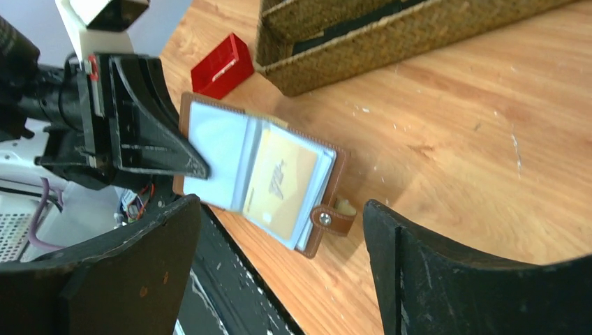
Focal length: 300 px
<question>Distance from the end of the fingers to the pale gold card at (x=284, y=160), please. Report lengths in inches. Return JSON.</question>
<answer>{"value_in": 4}</answer>
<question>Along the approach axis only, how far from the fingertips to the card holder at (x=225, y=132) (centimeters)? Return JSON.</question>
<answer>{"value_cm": 11}</answer>
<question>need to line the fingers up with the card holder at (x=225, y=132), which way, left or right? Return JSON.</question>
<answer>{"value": "left"}</answer>
